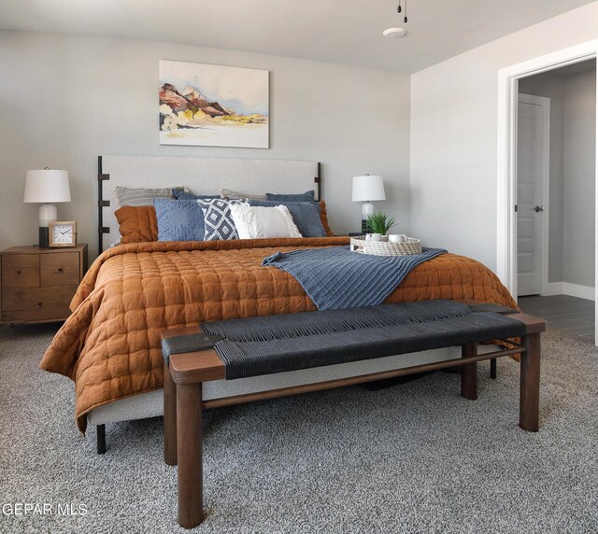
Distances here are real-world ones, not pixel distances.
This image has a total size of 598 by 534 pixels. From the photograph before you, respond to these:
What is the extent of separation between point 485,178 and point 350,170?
1.31m

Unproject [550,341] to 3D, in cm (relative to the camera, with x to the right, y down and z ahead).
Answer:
(173, 51, 317)

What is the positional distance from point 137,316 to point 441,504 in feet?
3.93

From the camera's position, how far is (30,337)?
131 inches

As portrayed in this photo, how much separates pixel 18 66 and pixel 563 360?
4444 mm

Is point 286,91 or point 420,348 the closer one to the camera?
point 420,348

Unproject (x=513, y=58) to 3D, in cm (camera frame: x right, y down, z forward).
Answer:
(175, -170, 376)

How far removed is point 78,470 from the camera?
160 cm

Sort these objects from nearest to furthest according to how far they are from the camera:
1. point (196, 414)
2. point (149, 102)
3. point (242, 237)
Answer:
point (196, 414), point (242, 237), point (149, 102)

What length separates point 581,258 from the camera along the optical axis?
16.1ft

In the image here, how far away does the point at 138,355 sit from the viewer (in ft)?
5.46

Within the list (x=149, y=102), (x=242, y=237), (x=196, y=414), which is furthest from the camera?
(x=149, y=102)

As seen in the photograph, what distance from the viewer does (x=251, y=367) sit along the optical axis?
53.6 inches

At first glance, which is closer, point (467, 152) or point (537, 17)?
point (537, 17)

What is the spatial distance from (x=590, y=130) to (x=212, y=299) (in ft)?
15.4

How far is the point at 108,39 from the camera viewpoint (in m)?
3.81

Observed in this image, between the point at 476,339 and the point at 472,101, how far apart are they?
312 cm

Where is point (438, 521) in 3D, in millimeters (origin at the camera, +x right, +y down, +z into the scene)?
(404, 736, 1333)

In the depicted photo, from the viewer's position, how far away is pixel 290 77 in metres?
4.41

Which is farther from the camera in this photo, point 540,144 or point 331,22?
point 540,144

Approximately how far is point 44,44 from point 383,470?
13.1 feet

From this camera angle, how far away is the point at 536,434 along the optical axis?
1843 millimetres

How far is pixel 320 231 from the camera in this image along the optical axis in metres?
3.63
